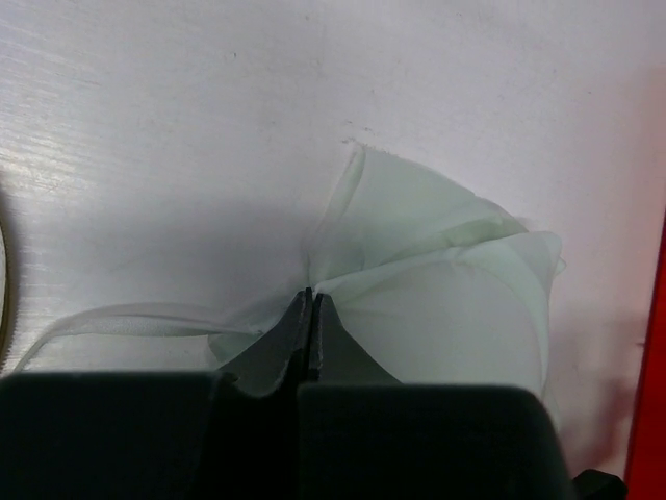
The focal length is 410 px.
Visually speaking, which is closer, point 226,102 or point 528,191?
point 226,102

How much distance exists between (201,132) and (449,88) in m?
0.11

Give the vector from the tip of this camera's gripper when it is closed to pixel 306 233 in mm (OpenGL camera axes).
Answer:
(-3, 25, -2)

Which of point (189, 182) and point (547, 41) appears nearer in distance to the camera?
point (189, 182)

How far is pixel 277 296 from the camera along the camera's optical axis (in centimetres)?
14.8

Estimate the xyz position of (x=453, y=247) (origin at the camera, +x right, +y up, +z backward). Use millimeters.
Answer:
(55, 2, -184)

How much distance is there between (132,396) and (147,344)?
0.351ft

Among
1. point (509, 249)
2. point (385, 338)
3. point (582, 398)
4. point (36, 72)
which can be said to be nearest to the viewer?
point (36, 72)

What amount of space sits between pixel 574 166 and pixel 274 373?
0.22 meters

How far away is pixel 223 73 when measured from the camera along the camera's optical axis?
0.435 feet

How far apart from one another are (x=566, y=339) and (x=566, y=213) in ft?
0.24

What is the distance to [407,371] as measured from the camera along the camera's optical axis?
180mm

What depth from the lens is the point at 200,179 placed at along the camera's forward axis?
13.2cm

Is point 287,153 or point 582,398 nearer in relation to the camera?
point 287,153

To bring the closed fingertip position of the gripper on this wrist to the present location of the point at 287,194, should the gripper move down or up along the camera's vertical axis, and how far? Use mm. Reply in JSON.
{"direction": "up", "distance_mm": 39}

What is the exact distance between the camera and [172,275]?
13.1 cm

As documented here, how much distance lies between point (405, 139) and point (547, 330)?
13.7 cm

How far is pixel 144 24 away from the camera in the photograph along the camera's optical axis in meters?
0.12

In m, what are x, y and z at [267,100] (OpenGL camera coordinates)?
(-0.022, 0.053, -0.141)

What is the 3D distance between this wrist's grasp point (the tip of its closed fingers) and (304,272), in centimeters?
1.2

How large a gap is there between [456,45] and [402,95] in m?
0.04

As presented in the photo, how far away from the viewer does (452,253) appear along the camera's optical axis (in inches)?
7.25

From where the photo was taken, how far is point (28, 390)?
0.03 metres

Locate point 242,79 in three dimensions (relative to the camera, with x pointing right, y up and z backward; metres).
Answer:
(-0.030, 0.058, -0.136)

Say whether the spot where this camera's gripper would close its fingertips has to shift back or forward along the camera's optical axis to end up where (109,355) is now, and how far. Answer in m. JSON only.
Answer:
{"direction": "back", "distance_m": 0.025}

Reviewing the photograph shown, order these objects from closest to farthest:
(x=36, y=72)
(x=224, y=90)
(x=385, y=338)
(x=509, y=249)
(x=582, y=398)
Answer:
(x=36, y=72), (x=224, y=90), (x=385, y=338), (x=509, y=249), (x=582, y=398)

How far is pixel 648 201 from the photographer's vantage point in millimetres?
263
